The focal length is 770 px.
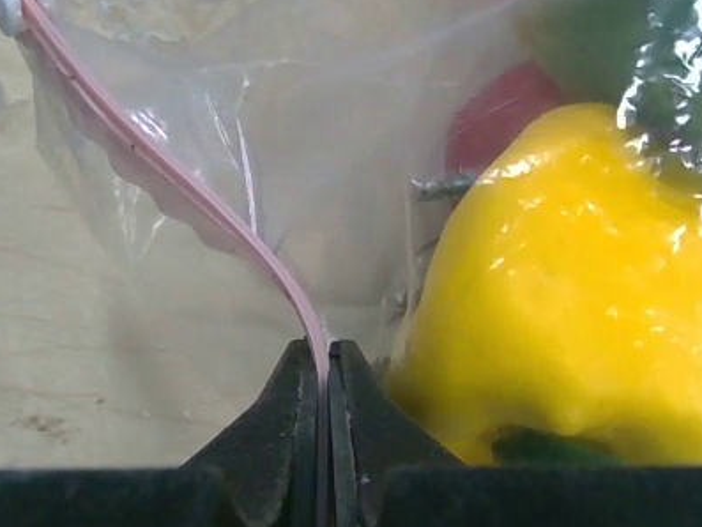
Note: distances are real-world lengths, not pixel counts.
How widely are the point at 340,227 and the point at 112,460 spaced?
0.100 m

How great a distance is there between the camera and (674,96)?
0.384 ft

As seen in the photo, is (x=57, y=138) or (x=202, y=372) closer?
(x=202, y=372)

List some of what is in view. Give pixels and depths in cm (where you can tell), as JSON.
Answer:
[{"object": "zipper", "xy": [154, 172]}, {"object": "yellow pepper", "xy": [614, 296], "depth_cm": 10.9}]

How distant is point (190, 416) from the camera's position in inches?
9.27

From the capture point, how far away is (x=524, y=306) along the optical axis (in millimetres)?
109

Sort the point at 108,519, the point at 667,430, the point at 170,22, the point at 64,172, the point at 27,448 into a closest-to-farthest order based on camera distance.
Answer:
the point at 108,519, the point at 667,430, the point at 27,448, the point at 64,172, the point at 170,22

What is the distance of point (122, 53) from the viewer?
0.926 ft

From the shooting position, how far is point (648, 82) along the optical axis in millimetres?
118

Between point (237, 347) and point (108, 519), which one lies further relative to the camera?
point (237, 347)

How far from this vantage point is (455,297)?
115mm

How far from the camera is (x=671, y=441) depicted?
0.343 ft

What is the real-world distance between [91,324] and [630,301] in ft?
0.602

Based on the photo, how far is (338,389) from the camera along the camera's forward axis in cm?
11.2

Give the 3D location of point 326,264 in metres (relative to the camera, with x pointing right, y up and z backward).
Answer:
(-0.008, 0.000, -0.245)

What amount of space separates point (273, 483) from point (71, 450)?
0.567 ft

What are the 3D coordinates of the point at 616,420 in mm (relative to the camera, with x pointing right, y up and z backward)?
(36, -21, -106)
